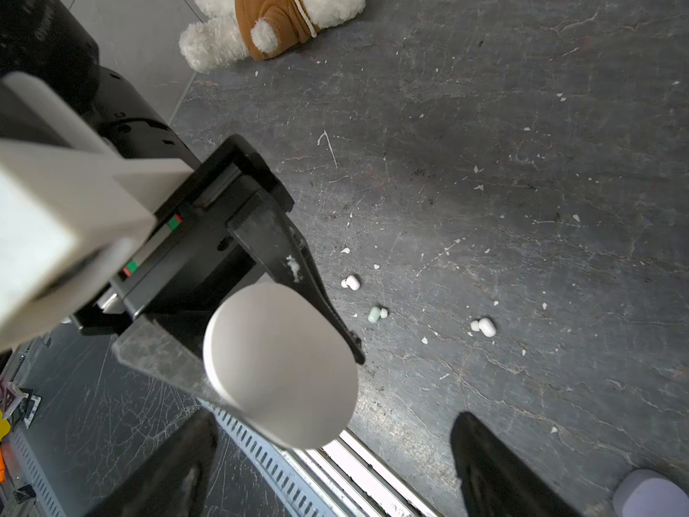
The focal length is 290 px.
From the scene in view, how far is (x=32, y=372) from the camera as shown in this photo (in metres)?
0.605

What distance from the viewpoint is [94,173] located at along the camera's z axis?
61 mm

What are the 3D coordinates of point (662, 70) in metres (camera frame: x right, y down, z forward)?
(0.369, -0.205, 0.352)

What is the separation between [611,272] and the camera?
0.335 m

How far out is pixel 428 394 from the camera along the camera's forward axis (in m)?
0.371

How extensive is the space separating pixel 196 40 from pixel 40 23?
0.439m

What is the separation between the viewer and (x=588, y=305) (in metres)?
0.336

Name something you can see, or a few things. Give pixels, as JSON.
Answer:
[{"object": "charging case", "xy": [280, 366]}]

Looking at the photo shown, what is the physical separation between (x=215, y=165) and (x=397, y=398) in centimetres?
35.6

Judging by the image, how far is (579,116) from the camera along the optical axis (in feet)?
1.213

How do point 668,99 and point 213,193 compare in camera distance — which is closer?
point 213,193

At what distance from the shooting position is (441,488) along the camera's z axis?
350 millimetres

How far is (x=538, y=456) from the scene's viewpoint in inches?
12.90

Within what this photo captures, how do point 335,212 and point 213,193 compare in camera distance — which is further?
point 335,212

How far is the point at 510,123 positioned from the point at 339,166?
0.798 feet

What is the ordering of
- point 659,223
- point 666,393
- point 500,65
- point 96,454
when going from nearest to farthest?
point 666,393, point 659,223, point 500,65, point 96,454

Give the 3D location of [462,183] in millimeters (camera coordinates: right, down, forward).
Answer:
(160, -95, 399)

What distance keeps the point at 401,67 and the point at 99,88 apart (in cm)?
42.7
